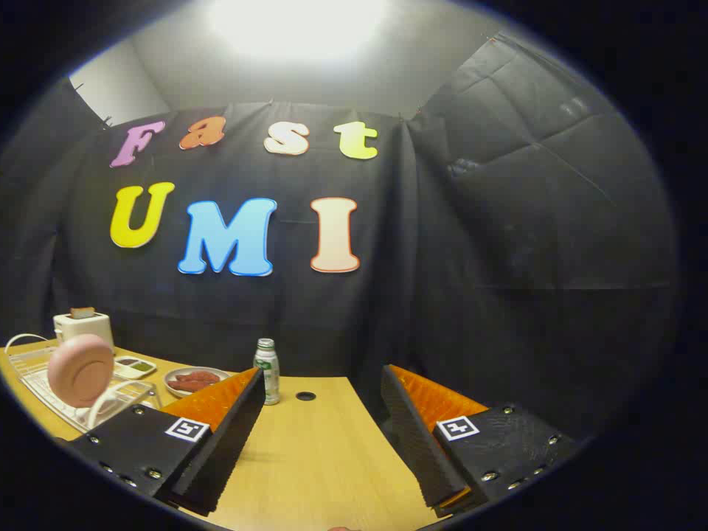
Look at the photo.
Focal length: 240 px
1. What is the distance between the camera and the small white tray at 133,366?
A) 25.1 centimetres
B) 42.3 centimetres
B)
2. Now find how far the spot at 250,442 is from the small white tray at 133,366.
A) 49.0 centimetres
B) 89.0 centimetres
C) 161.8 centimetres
A)
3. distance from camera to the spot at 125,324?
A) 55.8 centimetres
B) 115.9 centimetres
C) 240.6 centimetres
A)
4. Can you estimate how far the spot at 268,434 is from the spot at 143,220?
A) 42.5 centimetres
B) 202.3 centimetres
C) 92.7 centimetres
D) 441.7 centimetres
C)
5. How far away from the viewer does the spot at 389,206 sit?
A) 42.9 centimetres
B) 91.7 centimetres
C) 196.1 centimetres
B)
